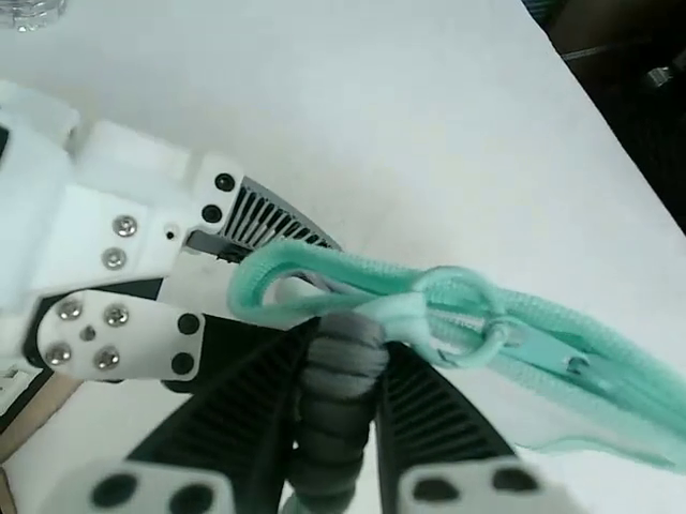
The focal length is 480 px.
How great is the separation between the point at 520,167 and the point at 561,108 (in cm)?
8.8

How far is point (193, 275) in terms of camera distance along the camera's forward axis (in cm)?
31.3

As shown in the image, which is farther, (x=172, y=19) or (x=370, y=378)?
(x=172, y=19)

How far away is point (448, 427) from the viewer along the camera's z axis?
9.4 centimetres

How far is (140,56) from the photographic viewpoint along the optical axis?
35.5 cm

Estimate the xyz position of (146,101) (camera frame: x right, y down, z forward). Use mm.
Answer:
(-148, -111, 344)

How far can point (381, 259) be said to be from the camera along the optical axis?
0.353m

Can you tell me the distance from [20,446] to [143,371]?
18.7 cm

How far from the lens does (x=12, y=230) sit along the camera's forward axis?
0.096m

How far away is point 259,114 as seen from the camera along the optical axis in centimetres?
36.6

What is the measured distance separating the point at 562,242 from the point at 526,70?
17.6 centimetres

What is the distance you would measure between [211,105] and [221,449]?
31.9cm

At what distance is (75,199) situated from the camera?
10.7 centimetres

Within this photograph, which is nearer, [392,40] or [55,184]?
[55,184]

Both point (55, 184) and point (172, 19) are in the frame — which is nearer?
point (55, 184)

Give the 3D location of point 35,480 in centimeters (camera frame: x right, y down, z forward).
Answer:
(-16.4, 11.5, 24.8)

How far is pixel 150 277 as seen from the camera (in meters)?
0.122

